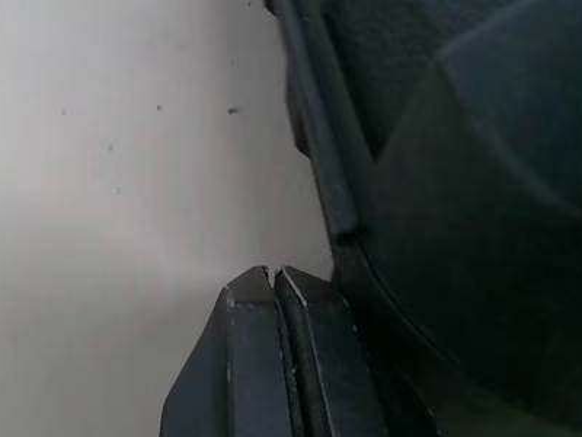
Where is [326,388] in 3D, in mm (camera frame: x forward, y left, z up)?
(63, -4, -19)

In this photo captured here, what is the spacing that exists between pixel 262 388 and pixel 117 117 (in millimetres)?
77

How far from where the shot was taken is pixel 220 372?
0.065 meters

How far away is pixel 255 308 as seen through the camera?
72 mm

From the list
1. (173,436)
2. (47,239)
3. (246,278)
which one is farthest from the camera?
(47,239)

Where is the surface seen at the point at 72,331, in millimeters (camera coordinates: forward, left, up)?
(97, 39, -20)

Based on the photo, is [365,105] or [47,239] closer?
[365,105]

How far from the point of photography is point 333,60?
8.5 cm

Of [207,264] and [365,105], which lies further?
[207,264]

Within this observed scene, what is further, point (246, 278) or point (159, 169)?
point (159, 169)

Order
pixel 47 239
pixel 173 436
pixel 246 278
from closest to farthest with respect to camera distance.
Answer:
pixel 173 436 < pixel 246 278 < pixel 47 239

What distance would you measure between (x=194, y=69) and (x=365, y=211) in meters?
0.070

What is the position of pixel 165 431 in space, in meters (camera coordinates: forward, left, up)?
(0.059, 0.013, -0.023)

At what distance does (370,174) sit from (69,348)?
61mm

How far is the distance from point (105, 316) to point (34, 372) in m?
0.015

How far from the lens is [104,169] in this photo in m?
0.112

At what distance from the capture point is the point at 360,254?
0.074 meters

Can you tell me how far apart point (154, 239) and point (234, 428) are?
56 mm

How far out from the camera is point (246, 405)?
0.059m

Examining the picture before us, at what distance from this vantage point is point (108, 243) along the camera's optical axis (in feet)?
0.345

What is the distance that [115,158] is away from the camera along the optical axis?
11.4cm

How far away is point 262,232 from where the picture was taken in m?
0.110

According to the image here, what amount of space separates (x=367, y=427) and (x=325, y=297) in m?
0.020
